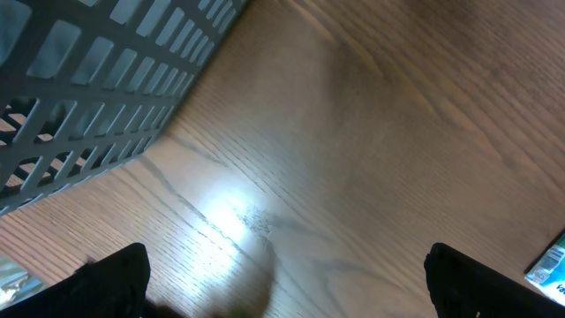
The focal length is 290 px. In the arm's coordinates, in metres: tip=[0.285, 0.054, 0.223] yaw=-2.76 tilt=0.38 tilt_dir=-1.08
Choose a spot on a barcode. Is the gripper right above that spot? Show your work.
Barcode: pixel (550, 257)
Going straight down, the gripper lands at: (291, 172)
Gap right in the picture ≈ 0.280 m
Gap up in the picture ≈ -0.083 m
Picture right, in the arm's axes = (cos(yaw), sin(yaw)) = (cos(-2.76), sin(-2.76)) = (-0.928, -0.372)
Picture up, in the arm's axes = (-sin(yaw), cos(yaw)) = (0.372, -0.928)
Move = gap right × picture right + gap up × picture up = 0.280 × (-0.928, -0.372) + (-0.083) × (0.372, -0.928) = (-0.291, -0.027) m
New position = tip + move = (0.285, 0.054) + (-0.291, -0.027) = (-0.006, 0.027) m
Length of the move = √((-0.291)² + (-0.027)²) = 0.292 m
Lined up (within 0.02 m)? 0.292 ≥ 0.02, so no
